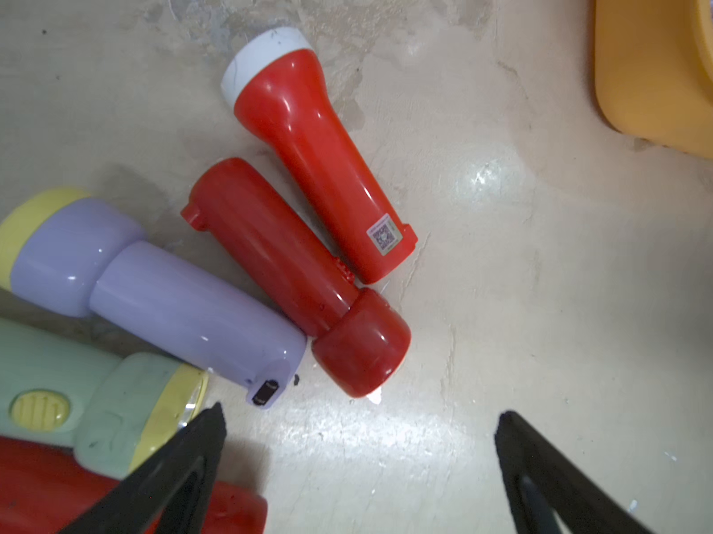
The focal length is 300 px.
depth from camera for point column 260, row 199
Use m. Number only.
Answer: 0.138
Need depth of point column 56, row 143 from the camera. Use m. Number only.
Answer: 0.148
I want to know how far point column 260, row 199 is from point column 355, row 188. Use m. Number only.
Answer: 0.045
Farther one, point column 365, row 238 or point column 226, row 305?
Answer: point column 365, row 238
